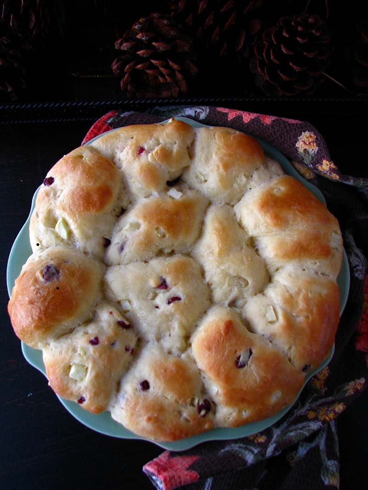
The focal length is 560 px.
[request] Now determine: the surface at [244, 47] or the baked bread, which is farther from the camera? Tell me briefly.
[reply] The surface at [244, 47], I'd say.
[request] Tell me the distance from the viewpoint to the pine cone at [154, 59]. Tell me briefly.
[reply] 49.6 centimetres.
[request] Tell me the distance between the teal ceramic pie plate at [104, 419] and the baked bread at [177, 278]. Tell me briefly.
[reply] approx 12.7 centimetres
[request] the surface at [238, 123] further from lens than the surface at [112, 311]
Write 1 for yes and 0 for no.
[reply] 1
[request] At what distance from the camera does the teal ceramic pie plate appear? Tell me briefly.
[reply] It's about 44.6 centimetres away.
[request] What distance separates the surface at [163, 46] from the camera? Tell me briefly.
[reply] The depth is 48.8 centimetres.
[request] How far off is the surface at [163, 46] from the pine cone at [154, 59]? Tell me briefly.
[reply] Best guess: 1.4 centimetres.
